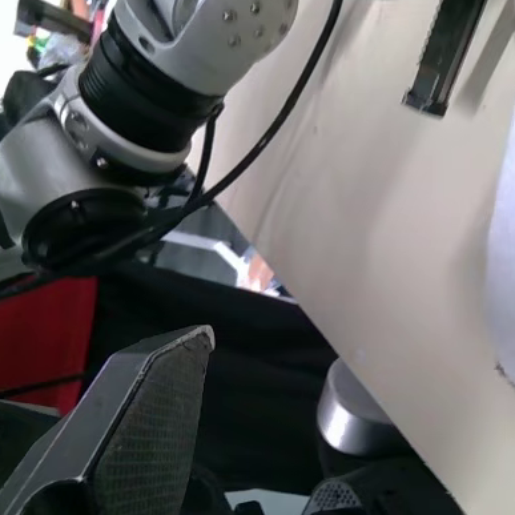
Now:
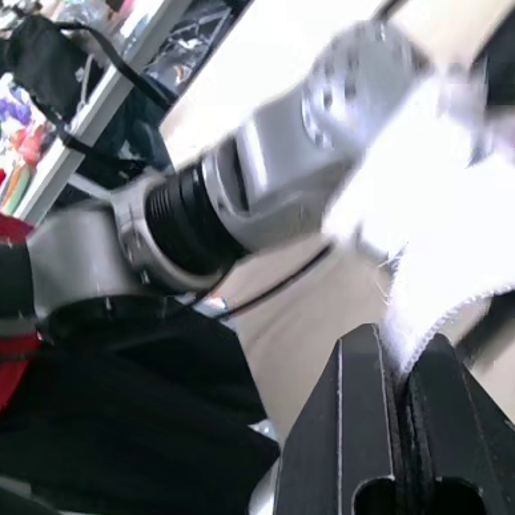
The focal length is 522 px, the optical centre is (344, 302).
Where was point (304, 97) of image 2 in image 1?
out of view
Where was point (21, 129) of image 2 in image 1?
hidden
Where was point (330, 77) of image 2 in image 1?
out of view
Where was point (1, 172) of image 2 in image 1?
hidden
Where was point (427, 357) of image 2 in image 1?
on the gripper
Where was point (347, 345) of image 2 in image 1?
on the gripper
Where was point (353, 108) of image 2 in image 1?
out of view
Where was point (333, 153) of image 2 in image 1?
out of view
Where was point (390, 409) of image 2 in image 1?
on the gripper
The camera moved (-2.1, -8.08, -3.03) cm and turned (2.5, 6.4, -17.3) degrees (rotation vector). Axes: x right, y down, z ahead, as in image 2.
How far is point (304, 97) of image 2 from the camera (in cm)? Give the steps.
Same point in image 1: out of view, so can't triangulate
Depth by eye ≈ 20.7 cm
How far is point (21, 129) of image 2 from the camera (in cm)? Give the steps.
Same point in image 1: hidden, so can't triangulate
Depth by eye ≈ 129.4 cm
